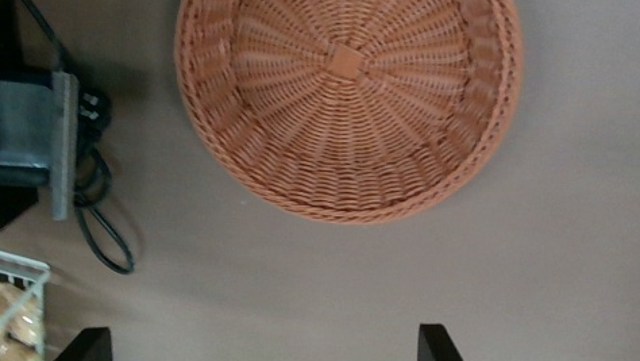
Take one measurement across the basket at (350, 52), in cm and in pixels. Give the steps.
Real size ≈ 28.9 cm
Opposite edges: (176, 52), (520, 52)
Size in pixels = 520 - 176 = 344 px
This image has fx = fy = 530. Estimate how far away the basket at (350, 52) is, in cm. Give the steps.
Depth = focal length * real size / size in pixels = 530 * 28.9 / 344 = 44.5 cm
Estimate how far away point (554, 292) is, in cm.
57.2
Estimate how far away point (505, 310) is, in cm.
59.1
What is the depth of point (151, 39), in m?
0.51
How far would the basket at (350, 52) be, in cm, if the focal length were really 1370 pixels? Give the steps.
Depth = focal length * real size / size in pixels = 1370 * 28.9 / 344 = 115.1 cm
